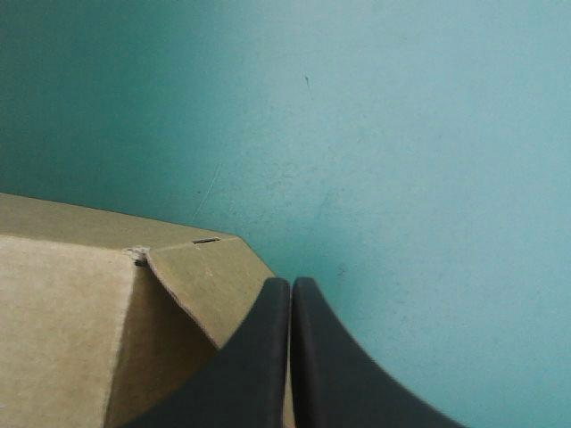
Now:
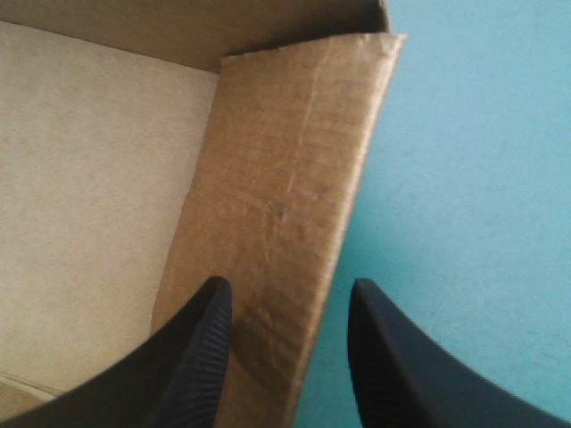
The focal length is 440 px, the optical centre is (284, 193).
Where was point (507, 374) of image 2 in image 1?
[267, 190]
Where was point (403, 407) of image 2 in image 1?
on the gripper
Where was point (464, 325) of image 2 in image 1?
[238, 165]
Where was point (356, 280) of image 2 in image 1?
on the gripper
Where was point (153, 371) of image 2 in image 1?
on the gripper
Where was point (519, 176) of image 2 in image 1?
[258, 72]
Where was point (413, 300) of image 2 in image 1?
[206, 157]
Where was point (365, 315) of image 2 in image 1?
on the gripper
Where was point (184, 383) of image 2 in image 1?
on the gripper
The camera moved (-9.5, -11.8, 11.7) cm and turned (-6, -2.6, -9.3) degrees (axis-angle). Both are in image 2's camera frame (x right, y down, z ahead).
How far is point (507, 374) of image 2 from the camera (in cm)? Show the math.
Match in image 1: (267, 190)
Lens distortion: small
Corrected for the turn = (267, 190) rotated by (6, 2.6, 9.3) degrees = (291, 143)
Disparity in y = 143 - 374 = -231 px
Pixels from centre = 143 - 193 = -50 px
Depth = (focal length × move down - pixels from centre × move ahead) / disparity = (440 × (-11.8) - (-50) × 11.7) / (-231) = (-5192 - (-585)) / (-231) = -4607 / (-231) = 19.9 cm
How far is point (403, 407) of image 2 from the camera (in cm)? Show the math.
Match in image 1: it moves with the camera, so can't triangulate
Depth ≈ 7.3 cm
